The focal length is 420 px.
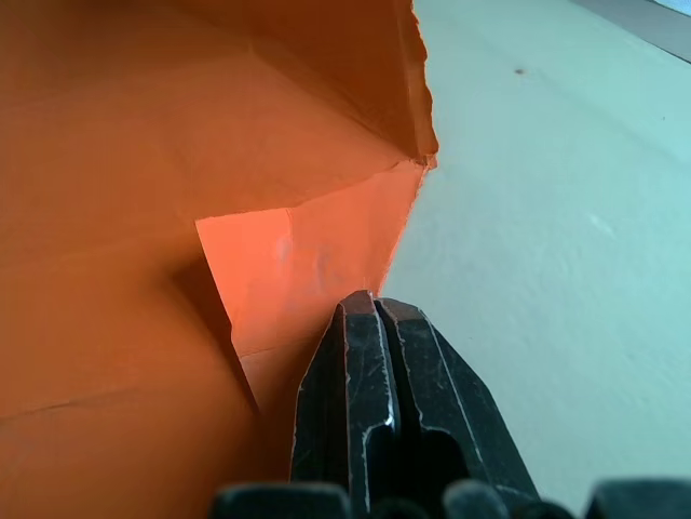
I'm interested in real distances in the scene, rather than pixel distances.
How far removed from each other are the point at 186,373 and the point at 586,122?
15.8 cm

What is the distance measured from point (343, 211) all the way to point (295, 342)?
1.60 inches

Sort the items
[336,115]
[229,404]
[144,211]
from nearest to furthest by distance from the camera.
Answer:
1. [229,404]
2. [144,211]
3. [336,115]

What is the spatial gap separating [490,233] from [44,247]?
0.125 metres

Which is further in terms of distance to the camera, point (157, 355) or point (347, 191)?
point (347, 191)

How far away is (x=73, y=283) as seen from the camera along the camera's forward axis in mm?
105

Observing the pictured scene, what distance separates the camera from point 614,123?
155 mm

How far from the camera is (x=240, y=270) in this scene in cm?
10.3

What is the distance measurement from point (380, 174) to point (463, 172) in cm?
3.1

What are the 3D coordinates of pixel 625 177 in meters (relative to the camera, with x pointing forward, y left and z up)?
(0.142, -0.095, 0.027)

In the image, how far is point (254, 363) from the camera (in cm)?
9.5

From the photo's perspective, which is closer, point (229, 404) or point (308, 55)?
point (229, 404)

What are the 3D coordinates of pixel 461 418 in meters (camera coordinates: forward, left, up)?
(0.061, -0.017, -0.023)

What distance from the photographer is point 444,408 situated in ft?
0.202

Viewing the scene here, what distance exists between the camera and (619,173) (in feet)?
0.468

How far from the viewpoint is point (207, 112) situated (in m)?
0.138

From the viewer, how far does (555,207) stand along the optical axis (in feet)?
0.439

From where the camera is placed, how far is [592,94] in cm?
16.3

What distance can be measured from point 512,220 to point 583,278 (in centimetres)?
2.6

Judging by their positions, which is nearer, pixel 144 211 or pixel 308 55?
pixel 144 211

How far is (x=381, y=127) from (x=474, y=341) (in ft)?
0.241

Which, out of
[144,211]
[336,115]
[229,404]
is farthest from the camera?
[336,115]

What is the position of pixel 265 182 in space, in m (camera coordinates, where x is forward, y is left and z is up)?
(0.124, 0.024, 0.022)
